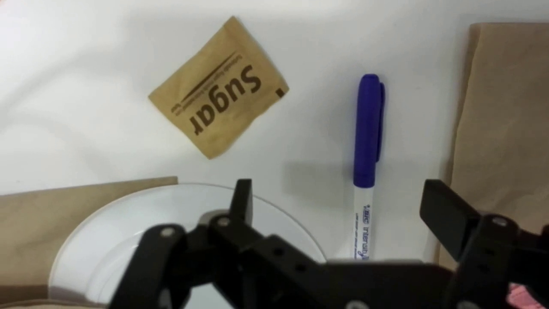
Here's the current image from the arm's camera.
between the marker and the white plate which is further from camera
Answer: the white plate
